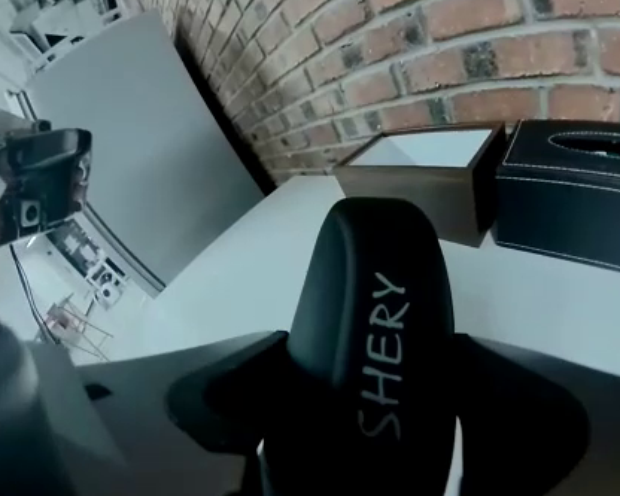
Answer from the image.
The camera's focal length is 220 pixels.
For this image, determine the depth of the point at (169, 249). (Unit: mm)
Looks like 771 mm.
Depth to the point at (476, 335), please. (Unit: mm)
About 148 mm.
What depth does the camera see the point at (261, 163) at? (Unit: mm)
Maybe 901 mm.
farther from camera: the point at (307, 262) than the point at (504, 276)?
yes
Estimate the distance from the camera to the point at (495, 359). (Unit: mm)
About 69 mm from the camera.
